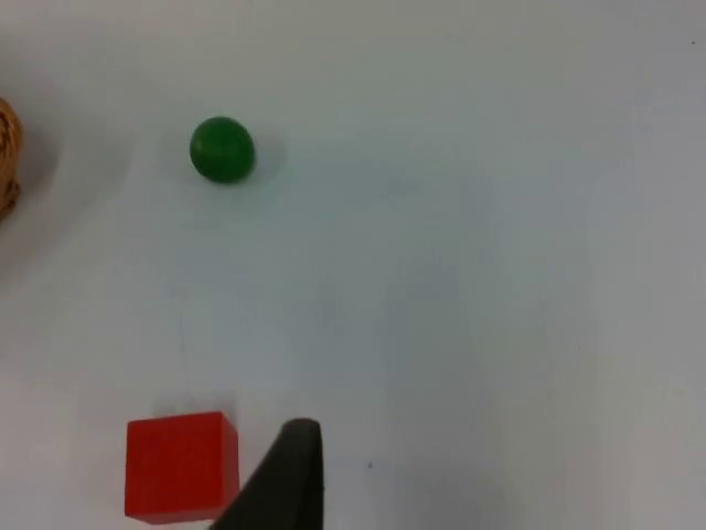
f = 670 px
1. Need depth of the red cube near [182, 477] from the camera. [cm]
34.0 centimeters
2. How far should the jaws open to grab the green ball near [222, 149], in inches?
1.7 inches
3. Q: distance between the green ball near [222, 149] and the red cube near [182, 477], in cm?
21.7 centimeters
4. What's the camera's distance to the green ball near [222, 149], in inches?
17.7 inches
